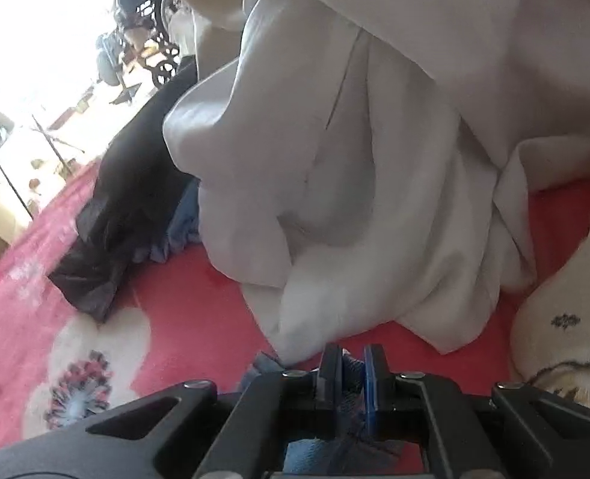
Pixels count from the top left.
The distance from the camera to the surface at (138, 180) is 46 cm.
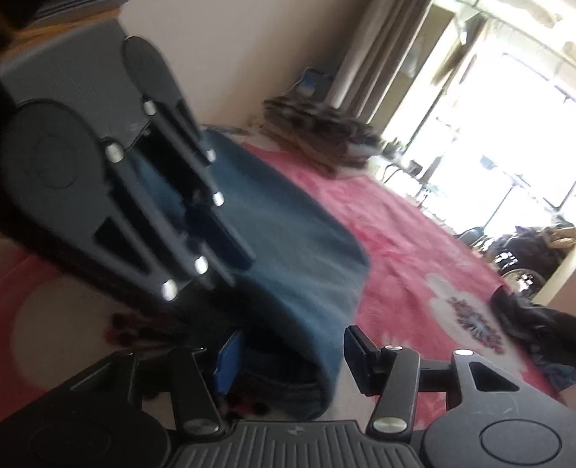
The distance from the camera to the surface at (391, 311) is 31 cm.
